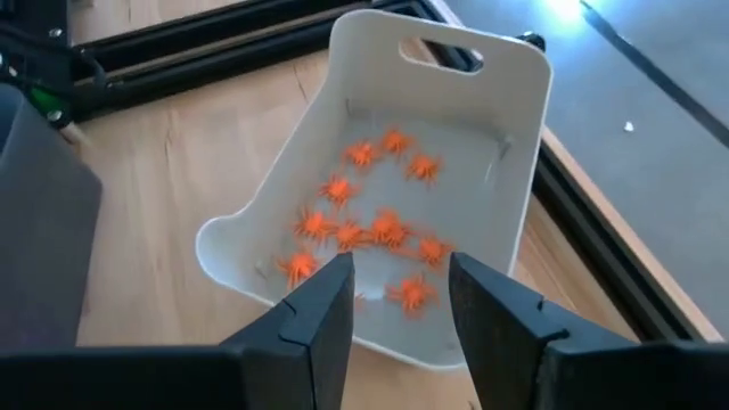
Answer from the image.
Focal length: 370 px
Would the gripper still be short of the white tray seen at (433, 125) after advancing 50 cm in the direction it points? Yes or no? No
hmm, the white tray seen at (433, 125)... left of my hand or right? right
